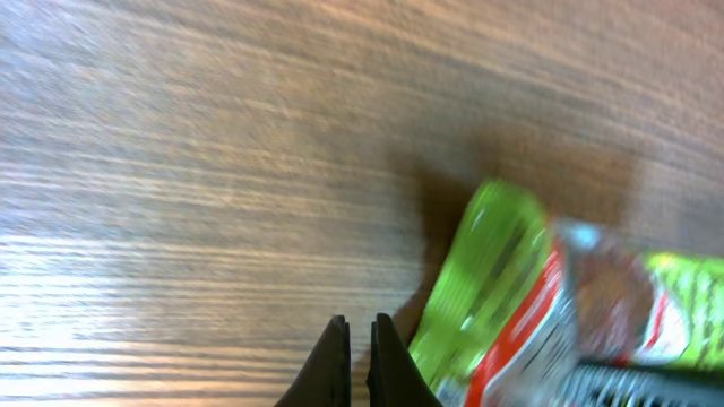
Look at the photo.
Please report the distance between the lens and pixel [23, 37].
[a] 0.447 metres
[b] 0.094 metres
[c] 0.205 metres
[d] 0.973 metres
b
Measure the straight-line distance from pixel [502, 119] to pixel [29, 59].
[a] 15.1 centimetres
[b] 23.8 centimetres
a
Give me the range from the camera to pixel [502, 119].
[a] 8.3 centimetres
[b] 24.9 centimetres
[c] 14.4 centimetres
c
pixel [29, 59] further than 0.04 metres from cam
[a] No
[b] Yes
b
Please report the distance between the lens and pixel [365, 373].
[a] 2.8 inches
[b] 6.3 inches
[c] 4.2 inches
b
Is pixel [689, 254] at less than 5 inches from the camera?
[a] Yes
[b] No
b
